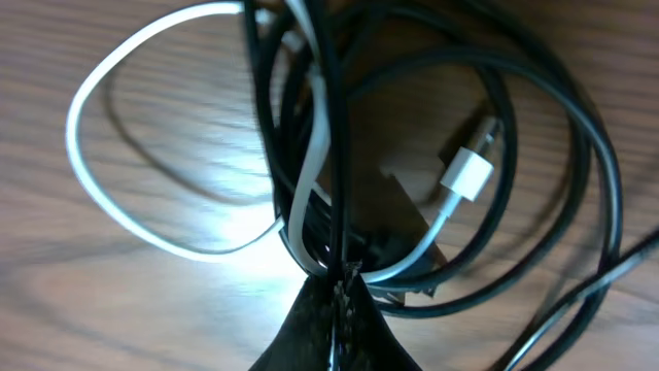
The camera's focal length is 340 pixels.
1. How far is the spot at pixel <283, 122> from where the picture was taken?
10.3cm
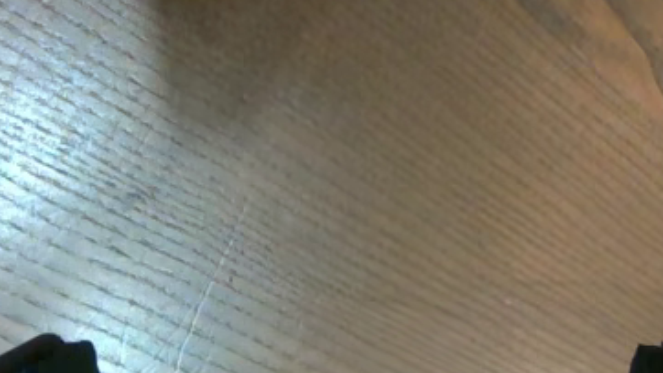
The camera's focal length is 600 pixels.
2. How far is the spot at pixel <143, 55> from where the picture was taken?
15.9cm
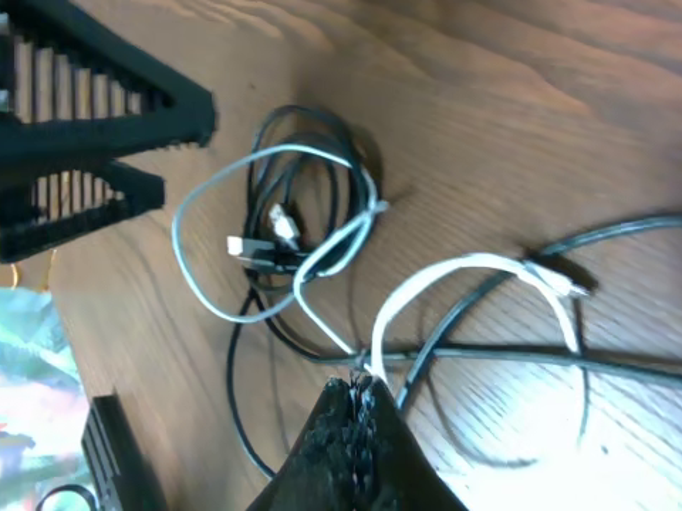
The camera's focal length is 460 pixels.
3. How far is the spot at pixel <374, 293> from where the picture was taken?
23.5cm
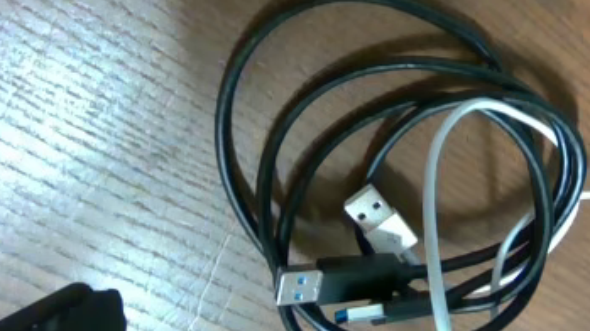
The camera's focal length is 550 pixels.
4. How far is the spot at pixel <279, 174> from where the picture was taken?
18.6cm
